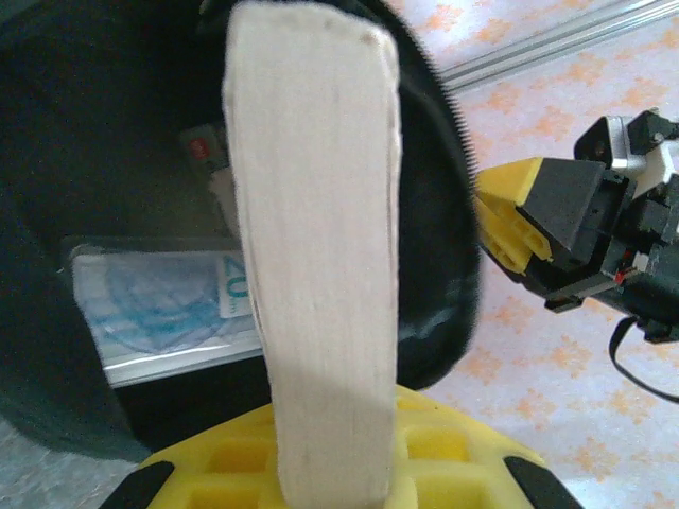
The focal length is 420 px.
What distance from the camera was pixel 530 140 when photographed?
0.667 meters

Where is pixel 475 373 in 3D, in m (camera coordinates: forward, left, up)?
(0.654, -0.222, -0.186)

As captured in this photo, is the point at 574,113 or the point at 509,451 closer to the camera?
the point at 509,451

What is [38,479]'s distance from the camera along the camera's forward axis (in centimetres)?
21.5

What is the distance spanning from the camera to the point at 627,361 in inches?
22.69

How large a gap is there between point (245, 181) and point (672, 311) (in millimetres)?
279

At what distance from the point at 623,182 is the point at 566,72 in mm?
520

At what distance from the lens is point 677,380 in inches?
21.70

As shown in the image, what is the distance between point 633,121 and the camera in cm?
26.8

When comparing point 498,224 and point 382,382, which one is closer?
point 382,382

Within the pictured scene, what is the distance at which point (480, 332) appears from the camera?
66.0 cm

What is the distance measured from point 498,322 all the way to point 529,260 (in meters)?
0.416

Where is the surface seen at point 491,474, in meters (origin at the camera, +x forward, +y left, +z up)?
(0.061, -0.023, -0.032)

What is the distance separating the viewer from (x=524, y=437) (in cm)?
61.3

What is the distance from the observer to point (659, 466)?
0.545 m

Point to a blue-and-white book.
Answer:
(159, 308)

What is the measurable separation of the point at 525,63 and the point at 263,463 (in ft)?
2.512
